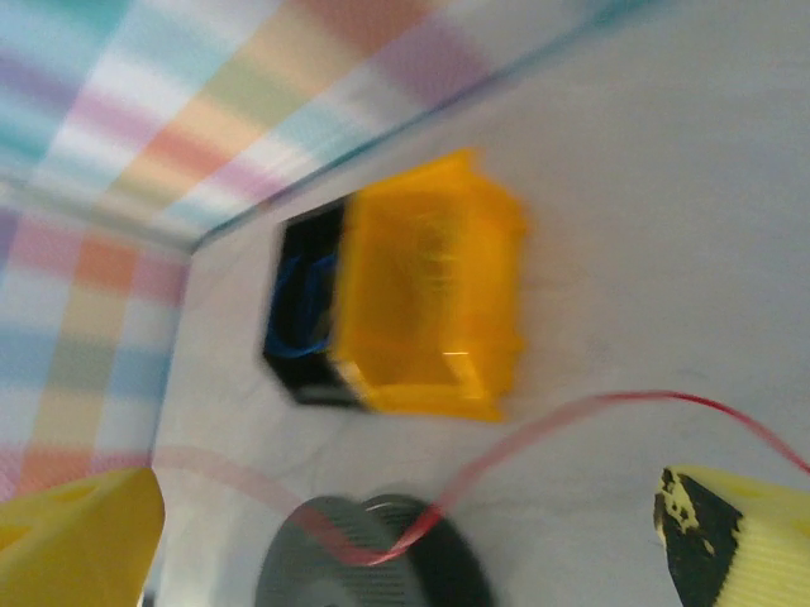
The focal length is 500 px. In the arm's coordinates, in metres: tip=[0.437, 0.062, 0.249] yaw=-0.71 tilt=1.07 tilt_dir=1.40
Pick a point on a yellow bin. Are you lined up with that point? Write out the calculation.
Yellow bin: at (425, 342)
Where the gripper would land, going straight down: (724, 503)
Error right in the picture ~ -0.194 m
Error up in the picture ~ 0.132 m
Picture right, in the arm's axes = (cos(yaw), sin(yaw)) = (cos(-0.71), sin(-0.71)) = (0.758, -0.652)
Picture up, in the arm's axes = (-sin(yaw), cos(yaw)) = (0.652, 0.758)
Move = error right * picture right + error up * picture up = -0.194 * (0.758, -0.652) + 0.132 * (0.652, 0.758) = (-0.061, 0.227) m
Target = tip + move = (0.437, 0.062) + (-0.061, 0.227) = (0.376, 0.289) m
Length of the move = sqrt((-0.061)**2 + 0.227**2) = 0.235 m
Lined up (within 0.02 m)? 0.235 >= 0.02, so no
